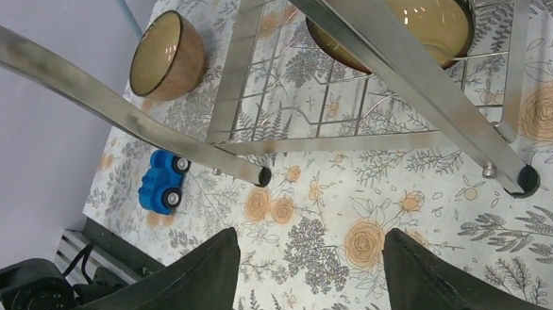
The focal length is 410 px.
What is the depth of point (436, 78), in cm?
16.8
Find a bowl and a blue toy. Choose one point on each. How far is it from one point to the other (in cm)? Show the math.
Bowl: at (165, 38), depth ≈ 59.4 cm
Blue toy: at (162, 180), depth ≈ 53.5 cm
Offset across the image ≈ 21.0 cm
Depth offset = 59.4 − 53.5 = 5.9 cm
Straight-line distance = √(offset across the image² + depth offset²) = √(21.0² + 5.9²) = 21.8 cm
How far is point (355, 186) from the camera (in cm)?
37.1
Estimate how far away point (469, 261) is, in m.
0.290
